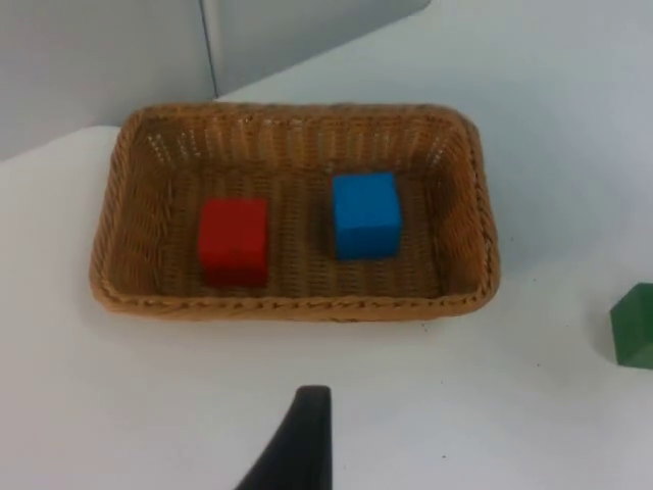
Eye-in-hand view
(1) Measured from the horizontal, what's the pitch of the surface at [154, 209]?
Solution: 68 degrees
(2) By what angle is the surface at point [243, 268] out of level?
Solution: 89 degrees
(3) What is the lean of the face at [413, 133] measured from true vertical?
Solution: 17 degrees
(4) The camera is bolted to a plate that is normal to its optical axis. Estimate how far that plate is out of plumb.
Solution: 58 degrees
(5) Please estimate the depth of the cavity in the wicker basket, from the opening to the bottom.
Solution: 5.6 cm
